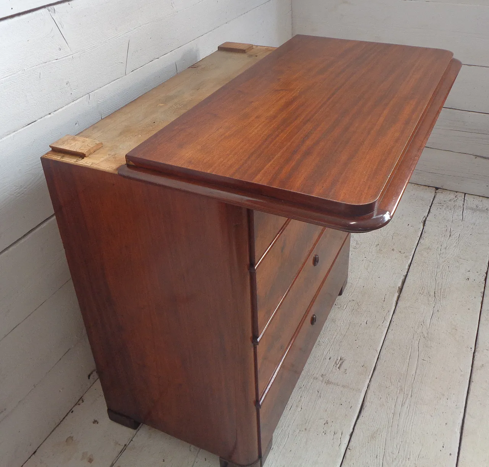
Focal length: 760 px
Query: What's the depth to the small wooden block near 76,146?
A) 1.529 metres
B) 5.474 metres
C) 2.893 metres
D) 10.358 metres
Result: A) 1.529 metres
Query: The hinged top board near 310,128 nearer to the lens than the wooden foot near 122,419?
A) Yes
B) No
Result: A) Yes
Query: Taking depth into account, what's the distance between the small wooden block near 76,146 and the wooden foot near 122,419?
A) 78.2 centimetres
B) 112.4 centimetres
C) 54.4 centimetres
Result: A) 78.2 centimetres
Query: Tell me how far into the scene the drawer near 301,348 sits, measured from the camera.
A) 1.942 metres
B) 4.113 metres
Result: A) 1.942 metres
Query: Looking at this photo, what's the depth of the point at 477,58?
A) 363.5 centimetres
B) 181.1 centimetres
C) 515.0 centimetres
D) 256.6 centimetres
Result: D) 256.6 centimetres
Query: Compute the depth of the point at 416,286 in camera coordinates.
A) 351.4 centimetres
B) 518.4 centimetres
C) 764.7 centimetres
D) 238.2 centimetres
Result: D) 238.2 centimetres
